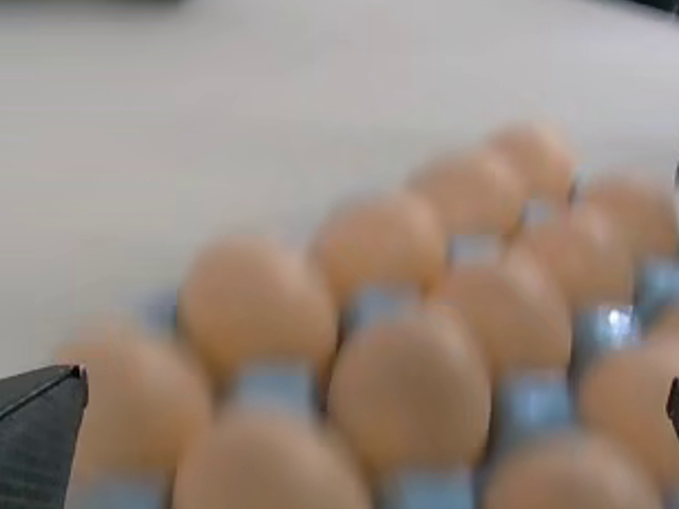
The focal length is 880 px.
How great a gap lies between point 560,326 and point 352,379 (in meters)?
0.066

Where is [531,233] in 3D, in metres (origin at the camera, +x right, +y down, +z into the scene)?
(0.064, -0.007, 0.296)

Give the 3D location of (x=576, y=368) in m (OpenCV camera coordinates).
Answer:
(0.068, 0.033, 0.249)

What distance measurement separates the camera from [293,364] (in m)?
0.232

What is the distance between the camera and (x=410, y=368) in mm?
215

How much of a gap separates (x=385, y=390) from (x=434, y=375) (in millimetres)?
13

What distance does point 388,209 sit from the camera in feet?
0.894

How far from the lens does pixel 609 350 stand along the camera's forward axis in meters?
0.246

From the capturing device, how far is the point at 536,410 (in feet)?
0.748

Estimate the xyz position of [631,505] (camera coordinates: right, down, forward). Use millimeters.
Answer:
(64, 55, 188)

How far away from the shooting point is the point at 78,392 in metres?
0.100

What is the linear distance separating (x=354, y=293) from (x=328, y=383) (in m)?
0.037

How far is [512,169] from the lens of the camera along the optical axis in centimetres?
32.4

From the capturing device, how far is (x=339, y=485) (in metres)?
0.188

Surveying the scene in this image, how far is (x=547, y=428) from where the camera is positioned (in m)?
0.223
